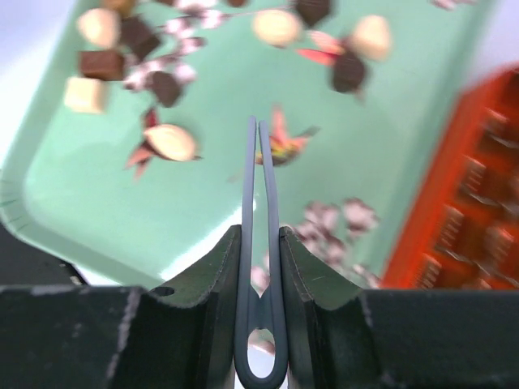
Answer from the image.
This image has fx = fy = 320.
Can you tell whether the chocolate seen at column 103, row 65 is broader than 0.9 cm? yes
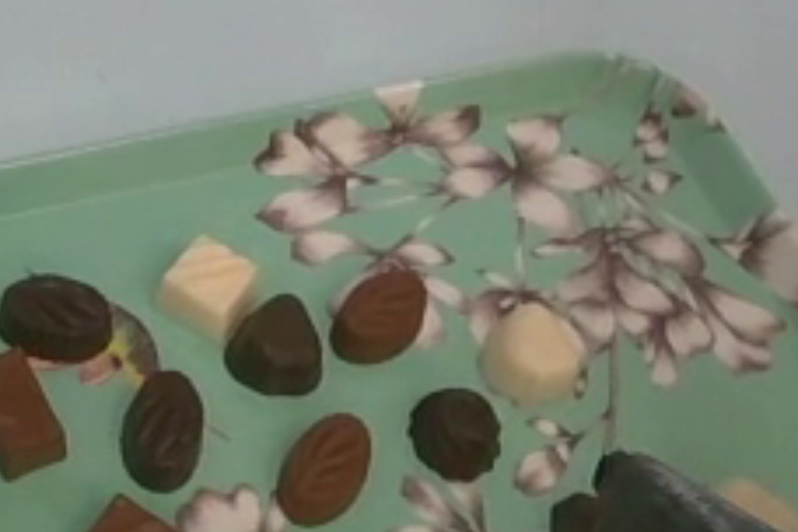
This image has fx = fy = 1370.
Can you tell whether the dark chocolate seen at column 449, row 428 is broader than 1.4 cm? yes
